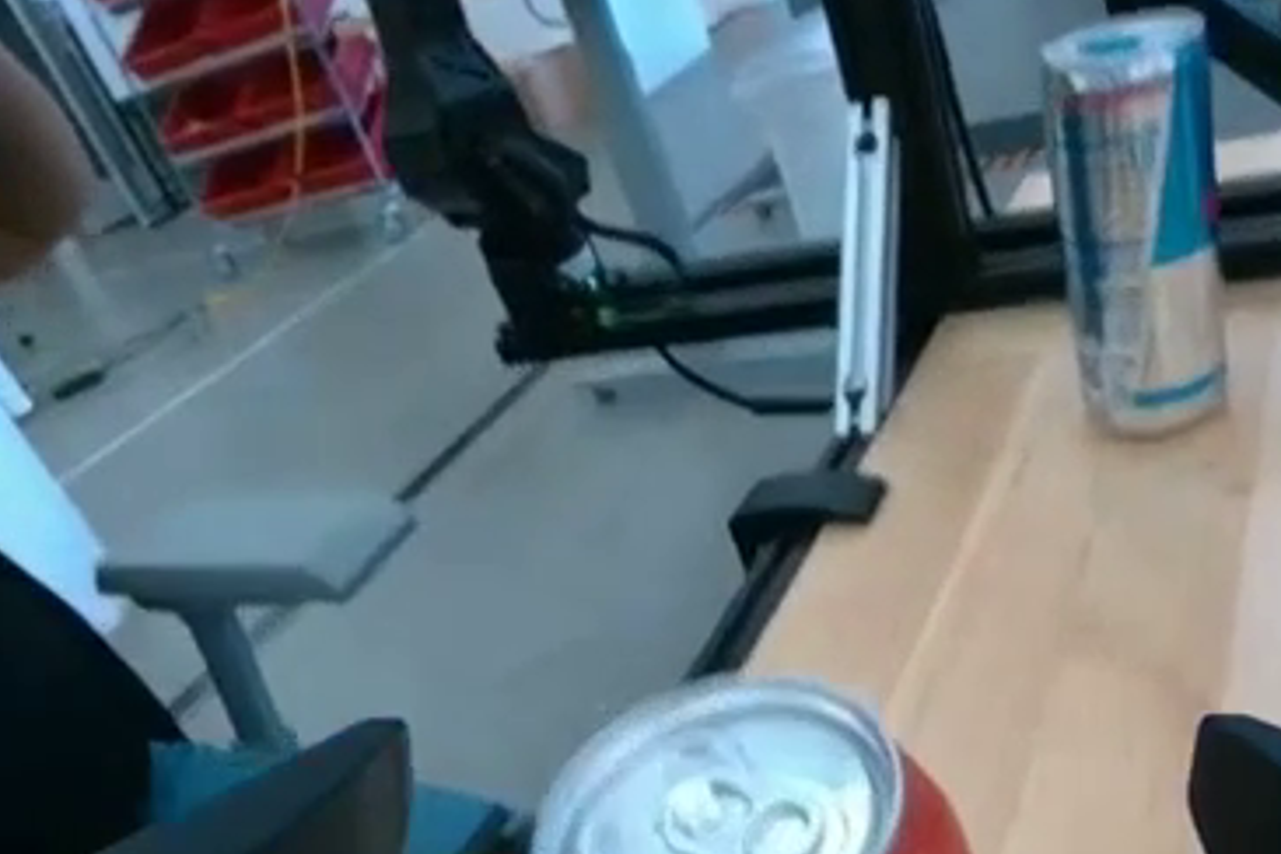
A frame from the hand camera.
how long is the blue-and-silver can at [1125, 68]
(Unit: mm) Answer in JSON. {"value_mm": 140}
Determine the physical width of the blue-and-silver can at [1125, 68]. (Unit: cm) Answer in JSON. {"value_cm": 4.8}
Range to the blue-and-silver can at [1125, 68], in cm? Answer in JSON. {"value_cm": 35.2}
